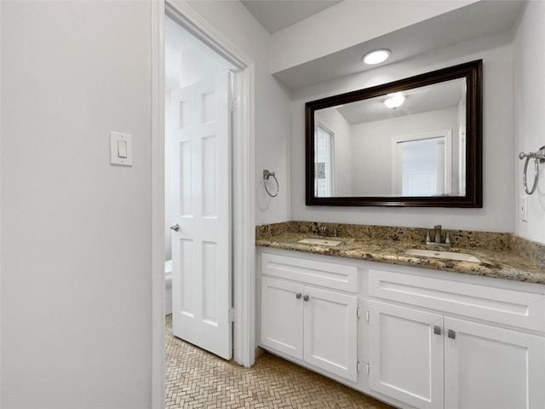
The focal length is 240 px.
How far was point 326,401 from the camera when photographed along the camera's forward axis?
1388 millimetres

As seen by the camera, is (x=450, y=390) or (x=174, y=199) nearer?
(x=450, y=390)

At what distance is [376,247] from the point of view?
1.48 metres

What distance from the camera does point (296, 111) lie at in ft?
7.23

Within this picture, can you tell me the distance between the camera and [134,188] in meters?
1.04

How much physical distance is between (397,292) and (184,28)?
178 cm

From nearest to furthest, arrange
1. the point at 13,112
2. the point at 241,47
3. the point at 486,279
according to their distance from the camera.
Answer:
the point at 13,112 < the point at 486,279 < the point at 241,47

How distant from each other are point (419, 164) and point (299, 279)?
44.8 inches

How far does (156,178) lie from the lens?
111cm

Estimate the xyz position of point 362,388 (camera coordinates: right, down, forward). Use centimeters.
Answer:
(50, 103, 136)

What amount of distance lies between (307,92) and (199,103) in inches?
37.0

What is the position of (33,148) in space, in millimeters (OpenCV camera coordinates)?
(-760, -177, 774)

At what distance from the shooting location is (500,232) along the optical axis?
1446mm

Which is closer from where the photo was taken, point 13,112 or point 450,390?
point 13,112

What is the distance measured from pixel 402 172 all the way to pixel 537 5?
0.96 metres

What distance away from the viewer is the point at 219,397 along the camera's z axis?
1.41 metres

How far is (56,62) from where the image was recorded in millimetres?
822

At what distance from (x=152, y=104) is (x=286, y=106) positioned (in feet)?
4.33

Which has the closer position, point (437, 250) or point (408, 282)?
point (408, 282)

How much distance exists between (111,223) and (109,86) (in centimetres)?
54

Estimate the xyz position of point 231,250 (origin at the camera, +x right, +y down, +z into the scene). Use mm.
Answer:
(-292, 322, 1719)

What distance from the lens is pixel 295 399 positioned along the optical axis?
1399 mm

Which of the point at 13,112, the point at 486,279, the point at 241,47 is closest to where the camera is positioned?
the point at 13,112
